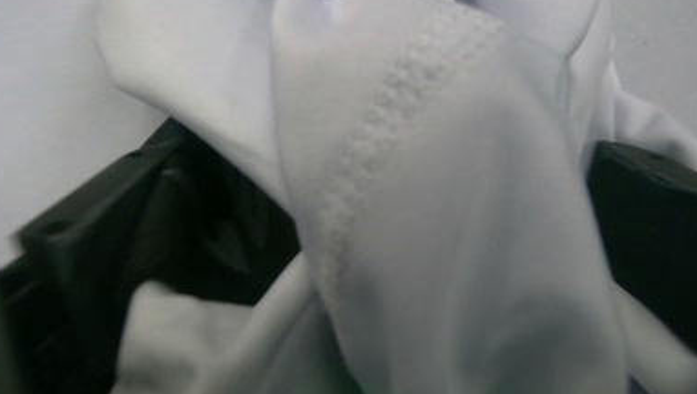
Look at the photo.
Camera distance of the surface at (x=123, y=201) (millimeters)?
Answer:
69 millimeters
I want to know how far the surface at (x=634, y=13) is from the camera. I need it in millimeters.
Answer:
130 millimeters
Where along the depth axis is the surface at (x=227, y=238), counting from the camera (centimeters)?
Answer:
8.7 centimeters
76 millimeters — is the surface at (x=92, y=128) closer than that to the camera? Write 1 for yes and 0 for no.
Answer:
0
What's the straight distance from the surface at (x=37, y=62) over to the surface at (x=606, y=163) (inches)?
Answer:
5.8 inches
